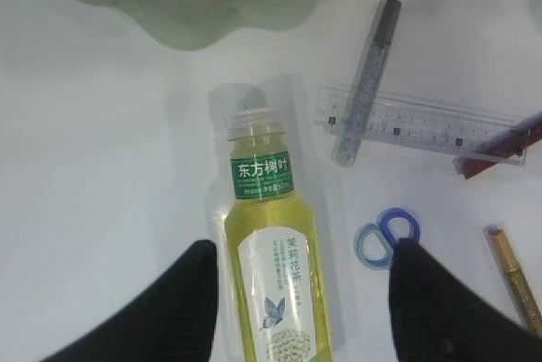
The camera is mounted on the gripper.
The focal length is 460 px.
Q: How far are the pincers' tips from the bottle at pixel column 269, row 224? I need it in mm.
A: 170
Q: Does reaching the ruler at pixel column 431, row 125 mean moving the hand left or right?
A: right
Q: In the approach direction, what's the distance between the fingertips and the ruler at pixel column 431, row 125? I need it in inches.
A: 9.5
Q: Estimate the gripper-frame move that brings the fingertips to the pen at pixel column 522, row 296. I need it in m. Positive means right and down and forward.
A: (0.176, 0.167, 0.202)
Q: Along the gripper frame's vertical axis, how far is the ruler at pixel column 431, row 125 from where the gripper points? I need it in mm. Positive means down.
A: 39
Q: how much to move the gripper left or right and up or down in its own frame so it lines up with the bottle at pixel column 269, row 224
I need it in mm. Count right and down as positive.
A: (-19, 74)
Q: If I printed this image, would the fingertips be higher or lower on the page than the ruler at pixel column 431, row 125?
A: Lower
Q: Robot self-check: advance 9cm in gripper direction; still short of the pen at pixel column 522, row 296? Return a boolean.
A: True
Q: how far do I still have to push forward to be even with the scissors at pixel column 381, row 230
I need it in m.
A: 0.210
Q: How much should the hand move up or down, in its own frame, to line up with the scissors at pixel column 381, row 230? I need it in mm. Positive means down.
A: 114
